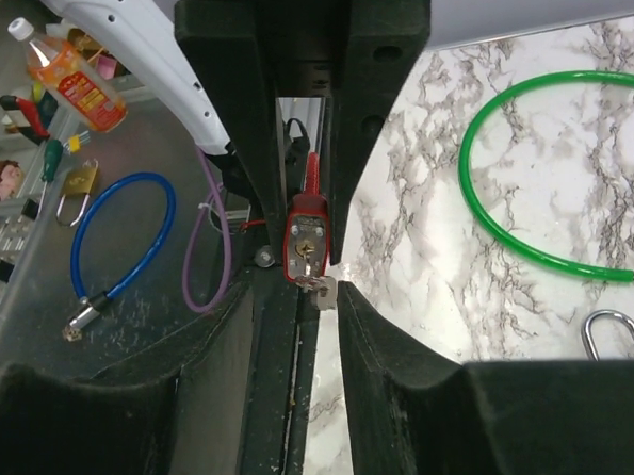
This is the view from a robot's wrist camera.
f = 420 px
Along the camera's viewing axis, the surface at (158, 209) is 24.8 inches out.
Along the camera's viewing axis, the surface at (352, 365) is 3.8 inches out.
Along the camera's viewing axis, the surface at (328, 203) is 6.9 inches out.
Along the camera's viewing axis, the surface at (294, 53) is 5.6 inches out.
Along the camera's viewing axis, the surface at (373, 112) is 5.4 inches out.
